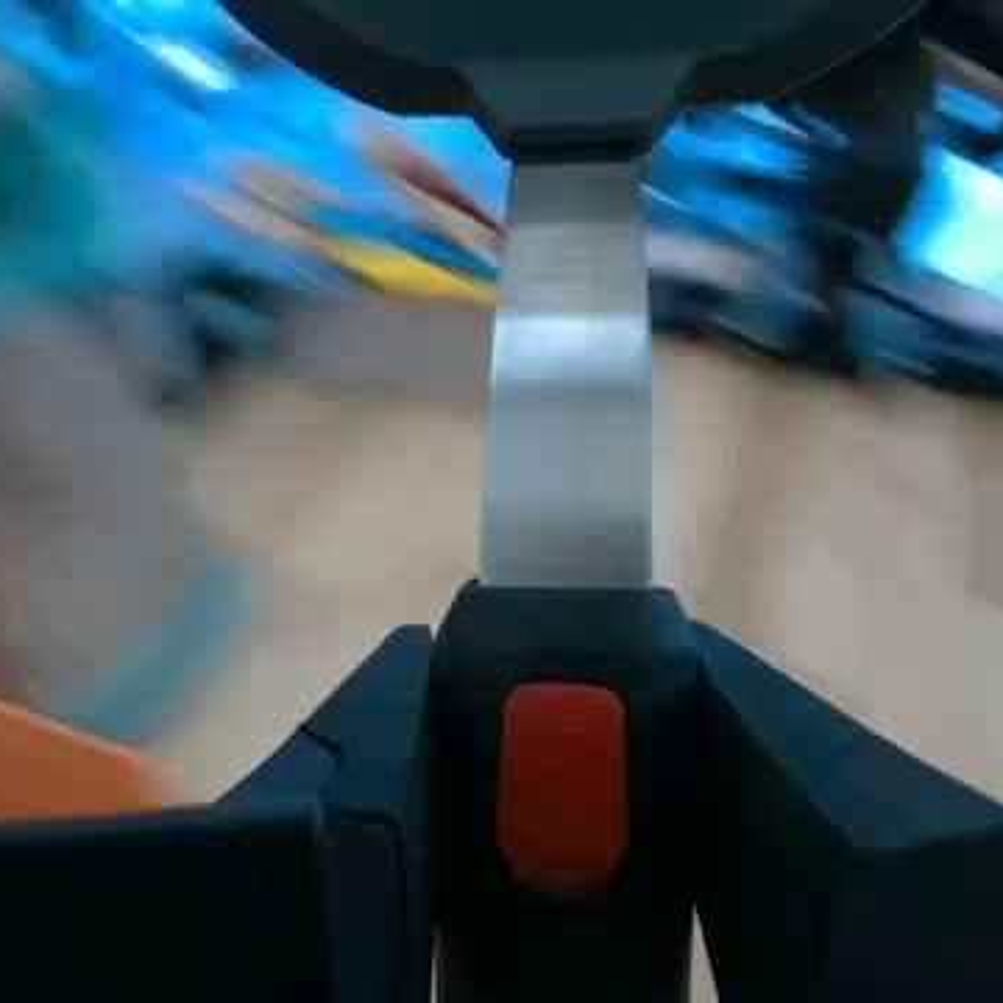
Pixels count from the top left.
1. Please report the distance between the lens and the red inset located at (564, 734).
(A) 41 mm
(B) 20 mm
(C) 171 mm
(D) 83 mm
D
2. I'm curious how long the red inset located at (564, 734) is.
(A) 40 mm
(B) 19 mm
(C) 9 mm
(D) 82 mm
B
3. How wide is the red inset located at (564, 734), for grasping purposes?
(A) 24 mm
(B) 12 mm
B
